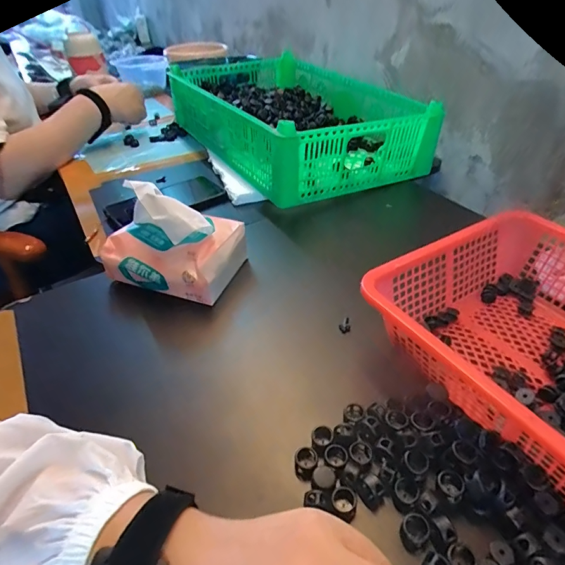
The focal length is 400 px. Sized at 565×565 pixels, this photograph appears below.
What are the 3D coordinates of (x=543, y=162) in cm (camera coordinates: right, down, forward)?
(37.1, -17.1, 56.8)

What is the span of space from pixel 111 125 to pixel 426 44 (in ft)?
2.060

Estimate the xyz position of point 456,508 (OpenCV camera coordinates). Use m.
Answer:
(0.113, 0.148, 0.260)

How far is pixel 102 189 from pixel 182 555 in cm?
59.1

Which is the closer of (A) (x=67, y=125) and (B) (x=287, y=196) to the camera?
(B) (x=287, y=196)

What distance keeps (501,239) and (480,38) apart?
0.355m

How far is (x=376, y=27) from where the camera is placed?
2.462 ft

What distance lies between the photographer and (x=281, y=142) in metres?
0.504

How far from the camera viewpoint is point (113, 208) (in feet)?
1.947

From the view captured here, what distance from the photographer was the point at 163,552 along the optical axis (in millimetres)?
191

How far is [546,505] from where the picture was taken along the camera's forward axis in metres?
0.245

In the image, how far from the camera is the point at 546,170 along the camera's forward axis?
0.568 metres

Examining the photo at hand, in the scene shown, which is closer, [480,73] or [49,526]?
[49,526]

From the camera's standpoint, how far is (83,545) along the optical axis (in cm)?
19.8

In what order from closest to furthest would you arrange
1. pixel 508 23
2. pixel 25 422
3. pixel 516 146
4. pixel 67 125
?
pixel 25 422 < pixel 508 23 < pixel 516 146 < pixel 67 125

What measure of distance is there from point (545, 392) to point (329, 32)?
33.39 inches

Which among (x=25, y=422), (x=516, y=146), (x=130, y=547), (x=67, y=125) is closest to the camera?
(x=130, y=547)

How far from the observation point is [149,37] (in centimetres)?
181.5

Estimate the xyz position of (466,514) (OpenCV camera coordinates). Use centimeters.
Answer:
(11.9, 15.1, 25.8)

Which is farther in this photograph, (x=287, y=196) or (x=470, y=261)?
(x=287, y=196)

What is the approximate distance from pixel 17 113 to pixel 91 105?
24.4cm

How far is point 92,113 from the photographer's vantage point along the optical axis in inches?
28.70

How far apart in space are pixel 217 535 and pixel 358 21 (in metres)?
0.892
